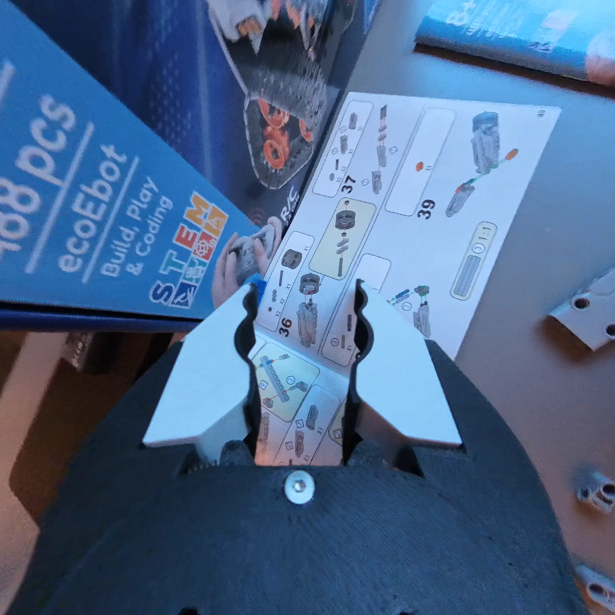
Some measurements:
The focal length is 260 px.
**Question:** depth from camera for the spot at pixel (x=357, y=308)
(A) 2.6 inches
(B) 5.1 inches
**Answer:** (B)

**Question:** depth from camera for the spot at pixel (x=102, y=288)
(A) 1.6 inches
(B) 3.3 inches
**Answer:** (B)

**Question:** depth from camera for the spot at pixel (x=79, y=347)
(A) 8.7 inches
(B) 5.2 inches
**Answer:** (A)

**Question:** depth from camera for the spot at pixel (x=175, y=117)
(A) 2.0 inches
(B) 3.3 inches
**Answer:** (B)

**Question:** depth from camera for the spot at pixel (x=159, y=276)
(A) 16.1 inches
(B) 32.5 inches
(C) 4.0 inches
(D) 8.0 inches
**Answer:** (C)

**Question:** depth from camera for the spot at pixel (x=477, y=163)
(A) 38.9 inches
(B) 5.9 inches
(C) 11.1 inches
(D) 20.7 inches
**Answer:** (B)

